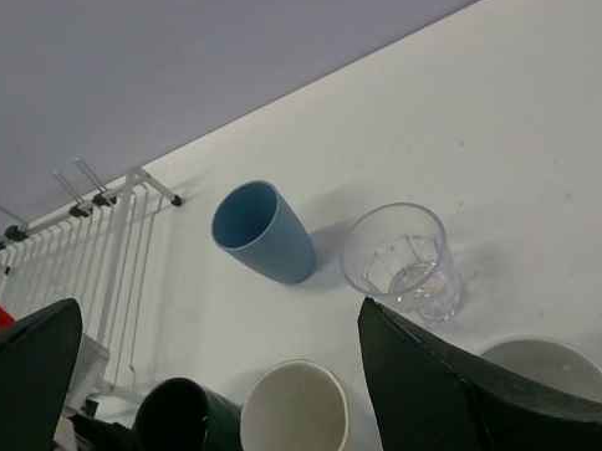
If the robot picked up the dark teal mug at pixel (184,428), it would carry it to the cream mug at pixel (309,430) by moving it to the right in the frame.
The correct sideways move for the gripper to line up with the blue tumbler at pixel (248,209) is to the right.
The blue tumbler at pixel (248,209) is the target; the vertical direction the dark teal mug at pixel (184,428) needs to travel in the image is up.
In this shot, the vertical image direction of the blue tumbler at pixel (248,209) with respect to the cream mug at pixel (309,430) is up.
